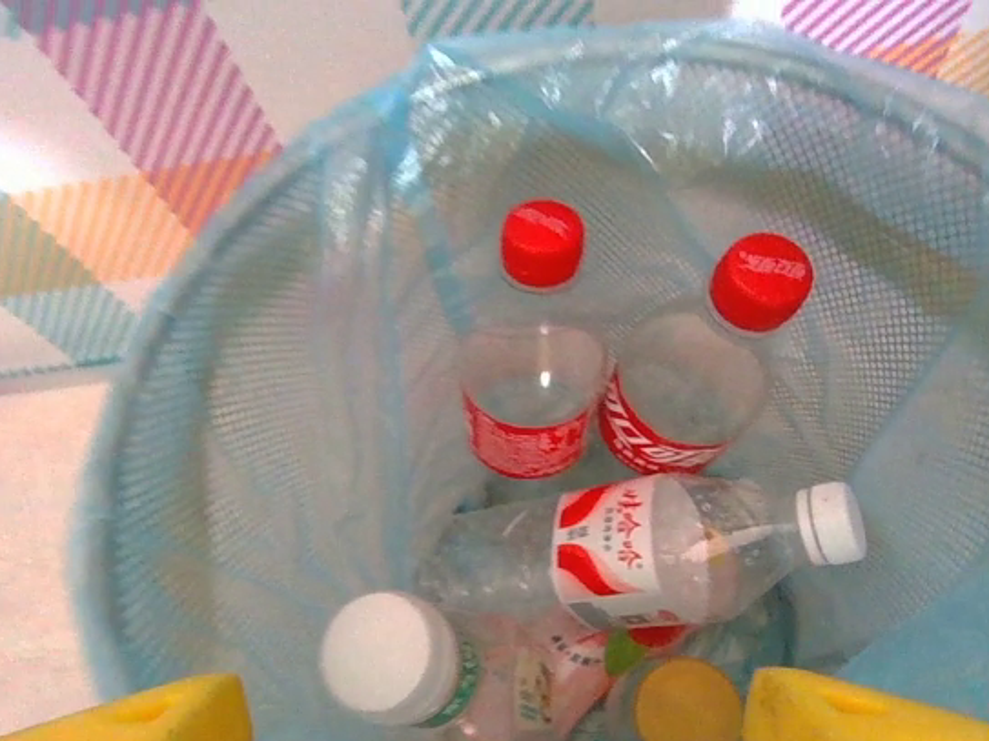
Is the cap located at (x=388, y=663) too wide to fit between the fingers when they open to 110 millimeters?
No
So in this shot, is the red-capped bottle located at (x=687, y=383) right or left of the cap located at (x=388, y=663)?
Right
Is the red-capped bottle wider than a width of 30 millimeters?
Yes
